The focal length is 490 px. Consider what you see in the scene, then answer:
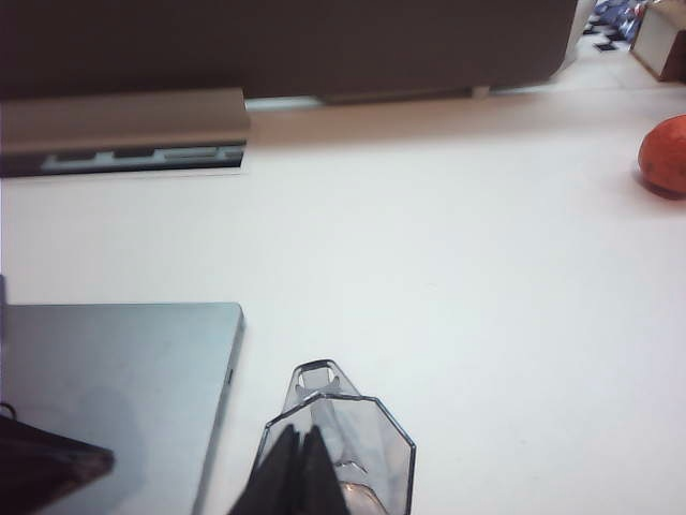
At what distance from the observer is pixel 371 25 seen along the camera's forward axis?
23.51 inches

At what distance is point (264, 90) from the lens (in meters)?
0.657

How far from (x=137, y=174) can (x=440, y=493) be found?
0.489m

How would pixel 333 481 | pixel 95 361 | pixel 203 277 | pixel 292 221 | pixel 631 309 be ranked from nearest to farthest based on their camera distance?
pixel 333 481 < pixel 95 361 < pixel 631 309 < pixel 203 277 < pixel 292 221

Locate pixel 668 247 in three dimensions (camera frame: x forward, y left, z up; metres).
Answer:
(0.465, -0.303, 0.008)

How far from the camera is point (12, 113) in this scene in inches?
25.05

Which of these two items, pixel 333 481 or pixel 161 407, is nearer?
pixel 333 481

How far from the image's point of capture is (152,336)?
0.393m

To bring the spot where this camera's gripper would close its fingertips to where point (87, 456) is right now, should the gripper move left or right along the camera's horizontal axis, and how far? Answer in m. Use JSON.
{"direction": "left", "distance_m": 0.126}

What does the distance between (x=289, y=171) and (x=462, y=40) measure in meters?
0.273

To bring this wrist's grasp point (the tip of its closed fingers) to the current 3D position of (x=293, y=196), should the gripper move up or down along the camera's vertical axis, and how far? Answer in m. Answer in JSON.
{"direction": "up", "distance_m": 0.104}

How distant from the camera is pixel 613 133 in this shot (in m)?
0.606

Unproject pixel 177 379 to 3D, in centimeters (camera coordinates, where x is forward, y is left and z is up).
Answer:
(36.5, 12.8, -9.2)

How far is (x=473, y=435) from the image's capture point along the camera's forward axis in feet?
1.136

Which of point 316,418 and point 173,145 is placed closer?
point 316,418

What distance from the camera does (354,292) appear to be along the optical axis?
1.455 feet

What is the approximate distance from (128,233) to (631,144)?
0.588 meters

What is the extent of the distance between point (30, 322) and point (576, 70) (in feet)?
2.500

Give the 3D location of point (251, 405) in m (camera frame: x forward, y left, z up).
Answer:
(0.369, 0.074, -0.113)

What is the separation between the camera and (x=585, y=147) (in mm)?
588

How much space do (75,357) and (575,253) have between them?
44.3 centimetres

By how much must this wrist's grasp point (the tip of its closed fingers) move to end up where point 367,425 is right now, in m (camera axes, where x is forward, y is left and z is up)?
(0.170, -0.019, -0.055)

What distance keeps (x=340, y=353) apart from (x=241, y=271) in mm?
136

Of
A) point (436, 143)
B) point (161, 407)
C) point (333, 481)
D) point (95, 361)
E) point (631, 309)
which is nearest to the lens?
point (333, 481)

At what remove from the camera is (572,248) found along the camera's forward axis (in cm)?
47.1

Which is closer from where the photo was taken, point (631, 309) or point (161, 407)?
point (161, 407)

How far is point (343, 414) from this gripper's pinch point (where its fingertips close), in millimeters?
176
